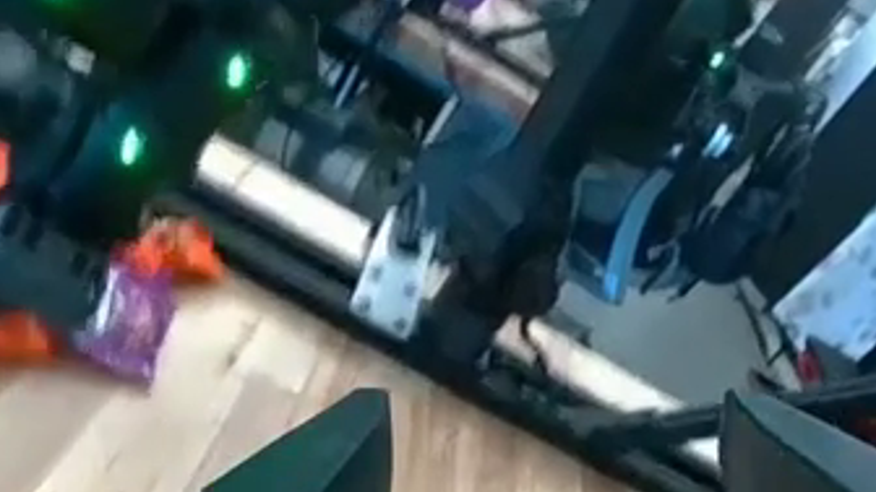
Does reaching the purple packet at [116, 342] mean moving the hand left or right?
Left.
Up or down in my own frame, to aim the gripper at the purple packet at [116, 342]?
Down.
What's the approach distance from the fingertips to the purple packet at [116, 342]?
34.0 centimetres.
